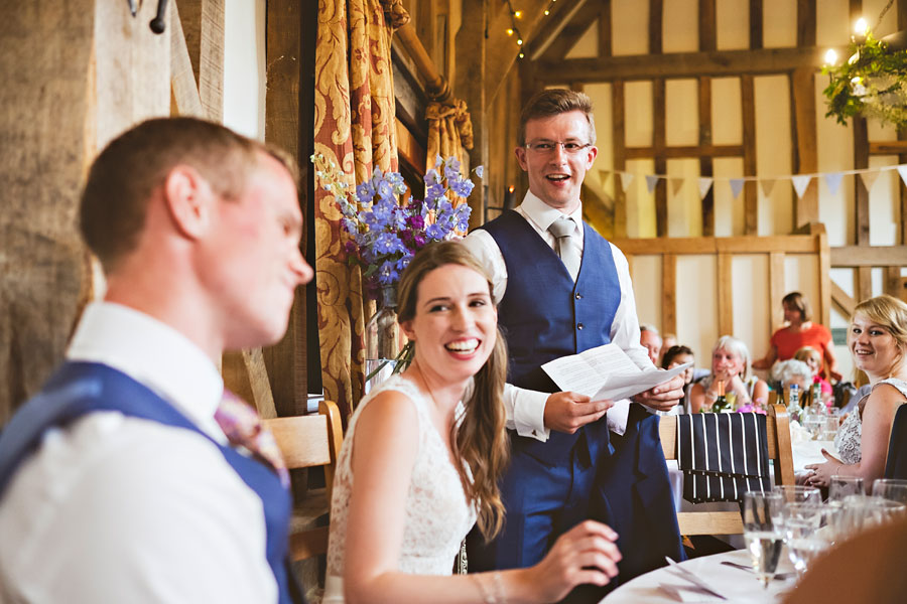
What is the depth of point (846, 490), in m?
1.308
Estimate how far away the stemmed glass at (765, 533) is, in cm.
112.7
